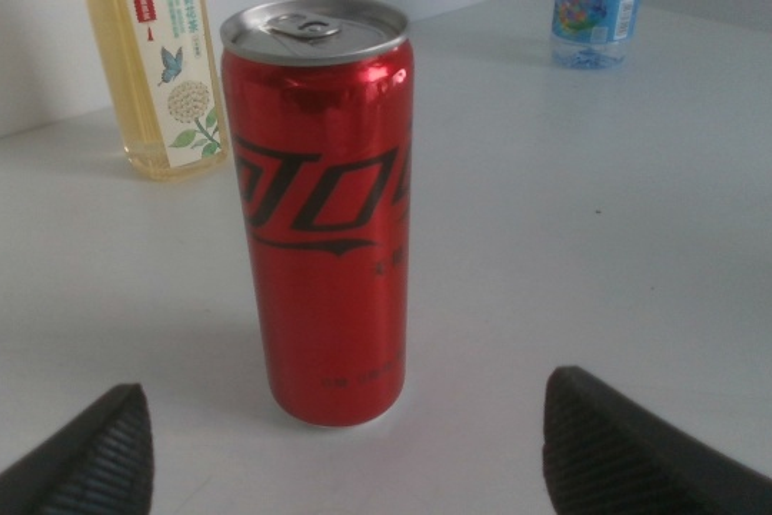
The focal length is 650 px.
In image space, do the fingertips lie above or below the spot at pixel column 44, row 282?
below
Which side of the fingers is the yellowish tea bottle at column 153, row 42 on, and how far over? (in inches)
left by 4.1
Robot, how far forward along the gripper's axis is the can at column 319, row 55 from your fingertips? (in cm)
6.8
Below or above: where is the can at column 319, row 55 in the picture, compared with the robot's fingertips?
above
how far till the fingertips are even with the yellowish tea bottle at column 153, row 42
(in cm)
29.0
